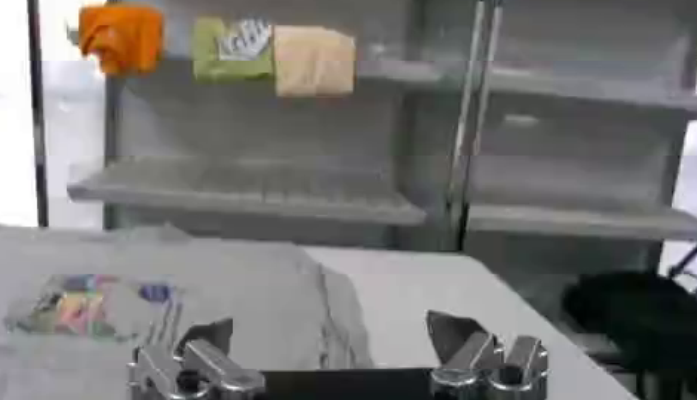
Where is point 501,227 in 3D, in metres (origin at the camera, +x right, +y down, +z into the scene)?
(0.408, 0.075, 1.337)

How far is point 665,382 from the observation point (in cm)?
125.0

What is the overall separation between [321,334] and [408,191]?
3.493 ft

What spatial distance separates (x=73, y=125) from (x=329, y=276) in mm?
1468

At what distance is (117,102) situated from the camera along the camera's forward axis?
1.483 meters

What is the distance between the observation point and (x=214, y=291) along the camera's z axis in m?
0.534

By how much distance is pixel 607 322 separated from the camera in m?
1.392

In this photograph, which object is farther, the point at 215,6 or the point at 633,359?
the point at 215,6

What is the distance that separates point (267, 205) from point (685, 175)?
1501mm

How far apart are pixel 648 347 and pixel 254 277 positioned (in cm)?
116.5

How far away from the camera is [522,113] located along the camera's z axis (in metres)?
1.654

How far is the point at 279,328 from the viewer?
46.6 centimetres

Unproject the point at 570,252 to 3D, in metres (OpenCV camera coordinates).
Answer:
(0.778, 0.187, 1.763)

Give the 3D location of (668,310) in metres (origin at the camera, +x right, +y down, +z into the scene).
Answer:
(0.847, 0.294, 1.330)

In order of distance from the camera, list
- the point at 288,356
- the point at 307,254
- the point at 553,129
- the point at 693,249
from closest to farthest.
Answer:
1. the point at 288,356
2. the point at 307,254
3. the point at 553,129
4. the point at 693,249

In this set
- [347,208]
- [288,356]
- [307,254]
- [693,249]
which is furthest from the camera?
[693,249]

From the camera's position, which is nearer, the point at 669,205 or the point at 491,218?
the point at 491,218

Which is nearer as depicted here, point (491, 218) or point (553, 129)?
point (491, 218)

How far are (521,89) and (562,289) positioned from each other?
881mm

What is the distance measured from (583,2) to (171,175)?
1.391 metres

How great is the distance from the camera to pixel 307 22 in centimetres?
153.7

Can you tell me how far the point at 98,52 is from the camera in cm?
110.8

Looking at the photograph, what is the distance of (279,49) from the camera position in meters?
1.158
